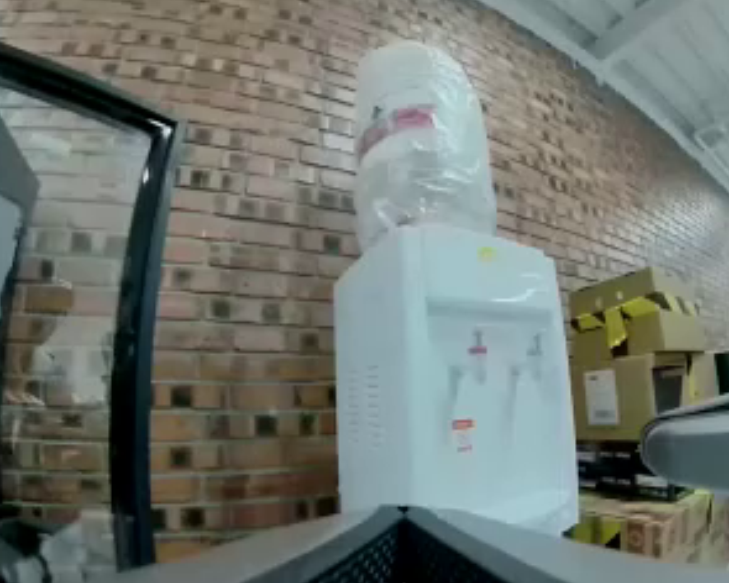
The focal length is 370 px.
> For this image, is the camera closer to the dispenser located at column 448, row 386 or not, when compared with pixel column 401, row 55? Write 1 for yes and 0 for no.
1
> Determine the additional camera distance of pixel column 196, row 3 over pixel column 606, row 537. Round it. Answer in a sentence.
From the camera, pixel column 196, row 3 is more distant than pixel column 606, row 537 by 30 cm.
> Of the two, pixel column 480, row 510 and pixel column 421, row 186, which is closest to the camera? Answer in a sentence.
Between pixel column 480, row 510 and pixel column 421, row 186, the one that comes first in depth is pixel column 480, row 510.
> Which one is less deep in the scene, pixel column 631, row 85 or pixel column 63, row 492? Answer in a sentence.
The nearer to the camera, of pixel column 631, row 85 and pixel column 63, row 492, is pixel column 63, row 492.
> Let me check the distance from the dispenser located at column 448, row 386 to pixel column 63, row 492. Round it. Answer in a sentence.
The direct distance between the dispenser located at column 448, row 386 and pixel column 63, row 492 works out to 51 cm.
